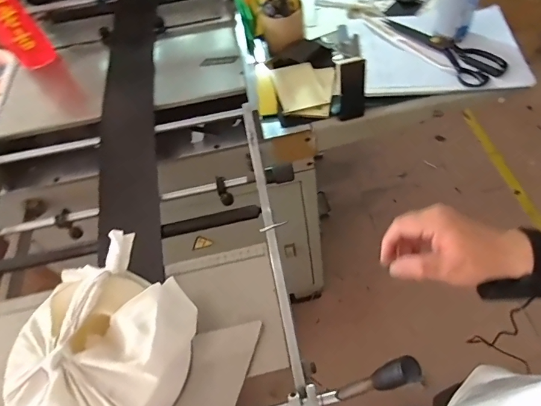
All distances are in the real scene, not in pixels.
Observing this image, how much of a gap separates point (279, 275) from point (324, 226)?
102.9 cm

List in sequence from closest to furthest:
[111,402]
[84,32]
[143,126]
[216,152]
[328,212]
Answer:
[111,402]
[143,126]
[216,152]
[84,32]
[328,212]

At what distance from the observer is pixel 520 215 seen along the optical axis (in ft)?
4.931

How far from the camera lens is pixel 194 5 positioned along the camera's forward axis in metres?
0.731

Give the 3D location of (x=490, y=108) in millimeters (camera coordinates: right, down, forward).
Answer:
(1022, -439, 1708)

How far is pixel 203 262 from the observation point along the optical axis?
51.1cm

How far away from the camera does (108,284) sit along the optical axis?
424 millimetres

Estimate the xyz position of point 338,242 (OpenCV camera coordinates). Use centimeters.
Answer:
(26.2, 14.7, 150.1)

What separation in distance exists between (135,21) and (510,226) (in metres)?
1.523

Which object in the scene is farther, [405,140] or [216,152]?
[405,140]

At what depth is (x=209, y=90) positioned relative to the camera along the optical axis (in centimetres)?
62.4

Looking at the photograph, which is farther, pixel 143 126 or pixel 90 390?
pixel 143 126

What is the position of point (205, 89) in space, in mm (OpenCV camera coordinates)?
(-105, -186, 628)

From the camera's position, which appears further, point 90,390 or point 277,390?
point 277,390

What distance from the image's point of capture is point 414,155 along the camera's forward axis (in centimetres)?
166.2

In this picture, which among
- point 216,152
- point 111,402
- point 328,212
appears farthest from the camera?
point 328,212

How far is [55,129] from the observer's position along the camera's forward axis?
64.2 cm

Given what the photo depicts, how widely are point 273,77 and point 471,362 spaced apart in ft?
4.060

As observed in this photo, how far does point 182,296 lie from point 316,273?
2.557 feet

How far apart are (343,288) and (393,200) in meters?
0.403

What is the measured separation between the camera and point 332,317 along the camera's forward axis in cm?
146.2

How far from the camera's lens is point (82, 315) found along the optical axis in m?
0.407

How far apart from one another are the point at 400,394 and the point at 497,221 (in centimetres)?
78.2
